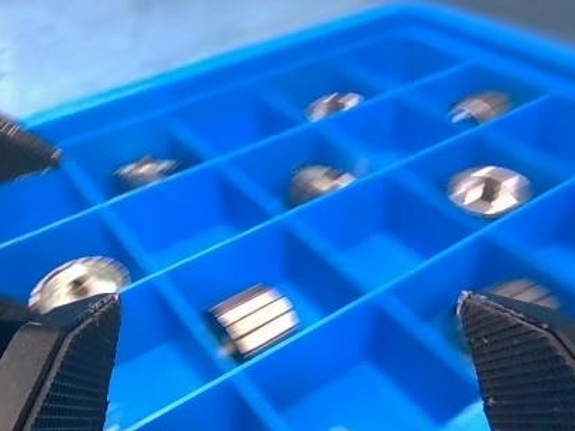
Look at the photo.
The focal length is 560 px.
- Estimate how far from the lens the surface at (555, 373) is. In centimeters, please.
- Estimated at 7.9 centimeters.
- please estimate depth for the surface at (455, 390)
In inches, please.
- I'd say 6.5 inches.
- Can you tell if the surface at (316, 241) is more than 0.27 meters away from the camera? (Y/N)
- N
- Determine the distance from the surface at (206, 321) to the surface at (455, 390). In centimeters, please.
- The distance is about 9.0 centimeters.
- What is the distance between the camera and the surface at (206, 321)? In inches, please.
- About 8.1 inches.
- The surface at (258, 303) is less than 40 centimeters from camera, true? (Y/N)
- Y
